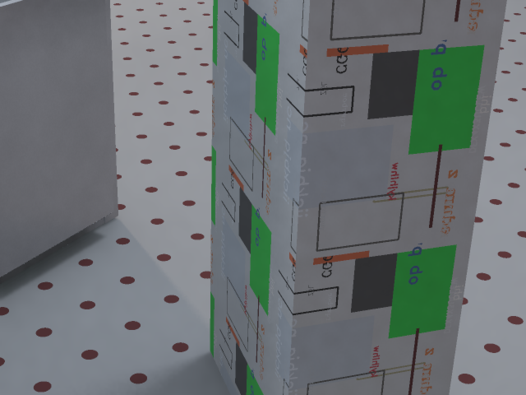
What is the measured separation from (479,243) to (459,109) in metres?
0.237

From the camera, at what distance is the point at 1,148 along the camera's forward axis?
16.57 inches

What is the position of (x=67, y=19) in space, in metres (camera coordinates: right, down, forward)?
(-0.087, -0.080, 0.435)

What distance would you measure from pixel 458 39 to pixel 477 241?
25.4cm

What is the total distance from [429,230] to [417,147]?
3.0 cm

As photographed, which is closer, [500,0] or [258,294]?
[500,0]

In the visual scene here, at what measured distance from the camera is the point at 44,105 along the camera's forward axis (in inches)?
17.21

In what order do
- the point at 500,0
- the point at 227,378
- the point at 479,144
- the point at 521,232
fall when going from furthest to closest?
the point at 521,232 > the point at 227,378 > the point at 479,144 > the point at 500,0

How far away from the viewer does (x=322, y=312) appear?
30.8 cm

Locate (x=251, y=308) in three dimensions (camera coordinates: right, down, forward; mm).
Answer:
(-4, 40, 350)

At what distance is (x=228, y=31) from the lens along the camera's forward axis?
0.337 m

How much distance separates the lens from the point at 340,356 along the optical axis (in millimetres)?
318

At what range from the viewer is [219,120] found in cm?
36.3

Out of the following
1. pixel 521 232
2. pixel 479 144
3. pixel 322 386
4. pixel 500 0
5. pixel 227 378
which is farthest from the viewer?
pixel 521 232

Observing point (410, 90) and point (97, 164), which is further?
point (97, 164)

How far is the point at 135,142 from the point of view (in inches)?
24.36

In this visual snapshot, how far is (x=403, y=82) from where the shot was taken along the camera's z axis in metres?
0.280

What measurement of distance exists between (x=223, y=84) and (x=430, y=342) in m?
0.116

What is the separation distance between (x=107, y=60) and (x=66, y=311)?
0.120 meters

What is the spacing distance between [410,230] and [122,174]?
0.302 m

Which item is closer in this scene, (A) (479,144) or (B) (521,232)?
(A) (479,144)

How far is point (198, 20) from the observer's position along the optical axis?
34.02 inches

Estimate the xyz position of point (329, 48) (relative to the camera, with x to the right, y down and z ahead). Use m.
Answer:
(0.018, -0.041, 0.268)
